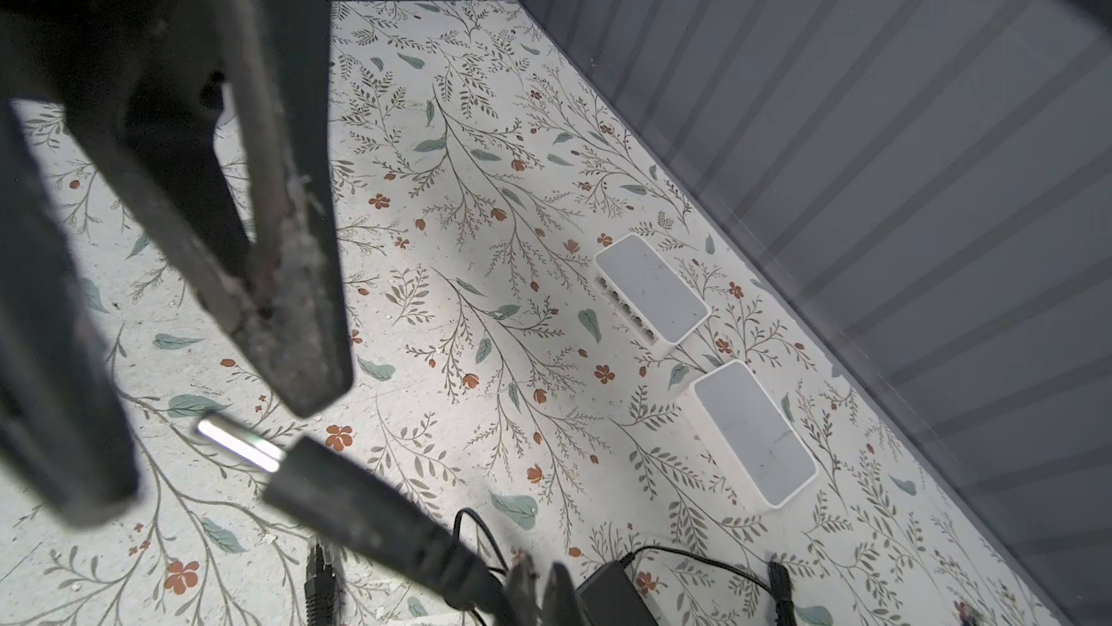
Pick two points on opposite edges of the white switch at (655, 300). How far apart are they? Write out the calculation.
True size ≈ 10.4 cm
Opposite edges: (605, 247), (688, 335)
Size in the image = √((688 - 605)² + (335 - 247)²) = 121 px
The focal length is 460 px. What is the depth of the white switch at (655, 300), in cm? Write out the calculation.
Distance from the camera = focal length · true size / size in the image = 460 · 10.4 / 121 = 39.5 cm
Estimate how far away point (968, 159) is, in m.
0.368
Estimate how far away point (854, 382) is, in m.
0.464
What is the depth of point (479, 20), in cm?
60.0
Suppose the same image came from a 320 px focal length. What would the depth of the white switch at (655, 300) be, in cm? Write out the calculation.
Distance from the camera = focal length · true size / size in the image = 320 · 10.4 / 121 = 27.5 cm
